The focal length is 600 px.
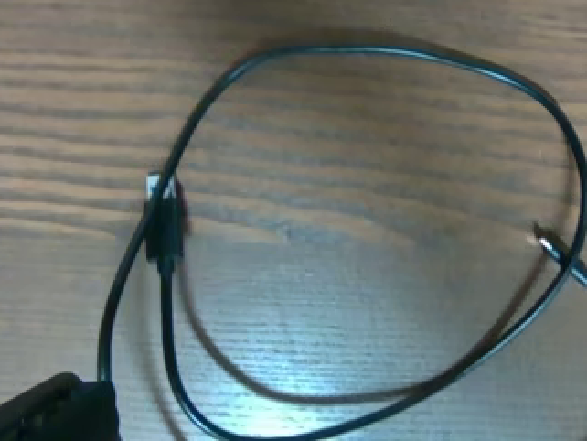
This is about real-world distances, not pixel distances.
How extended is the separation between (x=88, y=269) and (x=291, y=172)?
10.1 cm

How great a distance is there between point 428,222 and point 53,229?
0.169 meters

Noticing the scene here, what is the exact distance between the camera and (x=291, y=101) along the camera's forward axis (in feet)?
0.891

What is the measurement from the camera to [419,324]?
27.5 cm

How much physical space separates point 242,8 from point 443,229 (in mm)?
137

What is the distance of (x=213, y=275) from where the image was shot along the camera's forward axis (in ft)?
0.914

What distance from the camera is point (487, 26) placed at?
265 millimetres

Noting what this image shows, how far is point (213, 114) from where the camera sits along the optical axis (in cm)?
27.4

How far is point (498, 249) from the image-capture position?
27.1cm

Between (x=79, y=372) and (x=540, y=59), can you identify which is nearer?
(x=540, y=59)

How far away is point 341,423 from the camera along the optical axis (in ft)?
0.920

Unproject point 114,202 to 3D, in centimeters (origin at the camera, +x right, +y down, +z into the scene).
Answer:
(-7.9, -0.9, 27.9)

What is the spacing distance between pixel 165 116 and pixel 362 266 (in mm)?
112

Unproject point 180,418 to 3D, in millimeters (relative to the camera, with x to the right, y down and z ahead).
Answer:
(-51, 90, 284)

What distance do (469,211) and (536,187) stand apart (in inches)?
1.35

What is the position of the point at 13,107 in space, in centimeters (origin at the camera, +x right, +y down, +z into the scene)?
(-12.3, -5.1, 27.8)

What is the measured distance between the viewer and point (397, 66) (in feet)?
0.880

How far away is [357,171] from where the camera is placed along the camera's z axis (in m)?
0.272

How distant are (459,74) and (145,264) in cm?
16.8
